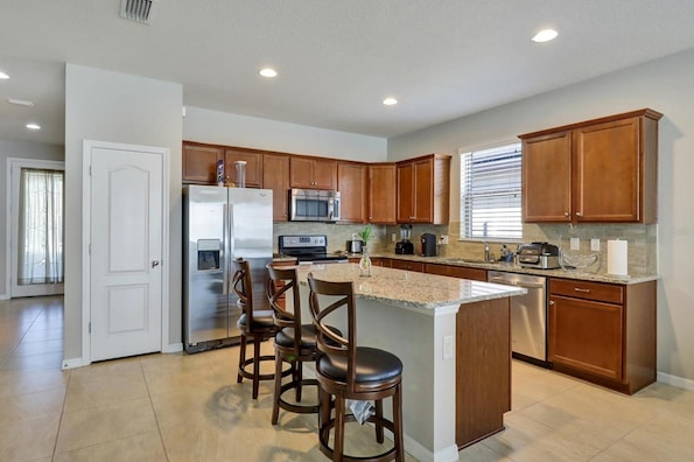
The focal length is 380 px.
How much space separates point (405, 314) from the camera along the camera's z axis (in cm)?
225

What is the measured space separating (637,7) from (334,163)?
3.79 metres

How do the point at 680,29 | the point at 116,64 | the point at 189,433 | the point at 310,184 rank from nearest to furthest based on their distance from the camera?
the point at 189,433 < the point at 680,29 < the point at 116,64 < the point at 310,184

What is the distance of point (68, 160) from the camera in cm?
350

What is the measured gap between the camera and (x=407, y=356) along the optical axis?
88.2 inches

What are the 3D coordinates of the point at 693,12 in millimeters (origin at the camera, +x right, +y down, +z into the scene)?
(2408, -1523, 2685)

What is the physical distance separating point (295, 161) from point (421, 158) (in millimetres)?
1809

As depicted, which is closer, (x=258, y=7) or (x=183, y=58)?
(x=258, y=7)

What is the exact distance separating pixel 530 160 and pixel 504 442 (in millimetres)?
2855

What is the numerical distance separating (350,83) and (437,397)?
10.4ft

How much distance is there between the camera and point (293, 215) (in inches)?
206

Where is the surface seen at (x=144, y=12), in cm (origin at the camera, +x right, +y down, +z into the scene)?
(-144, -155, 265)

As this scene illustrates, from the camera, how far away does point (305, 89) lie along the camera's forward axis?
13.7ft

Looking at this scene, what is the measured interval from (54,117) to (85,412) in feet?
14.8

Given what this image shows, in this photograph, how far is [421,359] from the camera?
2142 mm

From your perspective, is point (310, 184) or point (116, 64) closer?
point (116, 64)

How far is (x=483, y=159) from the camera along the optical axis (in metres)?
5.01

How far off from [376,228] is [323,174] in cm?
144

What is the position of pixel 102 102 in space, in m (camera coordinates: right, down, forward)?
(-2.38, -1.25, 3.63)

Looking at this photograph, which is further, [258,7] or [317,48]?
[317,48]

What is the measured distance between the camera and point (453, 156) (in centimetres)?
538

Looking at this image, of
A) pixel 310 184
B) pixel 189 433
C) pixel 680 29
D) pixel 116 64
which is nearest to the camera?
pixel 189 433

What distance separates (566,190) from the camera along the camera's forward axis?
3762mm
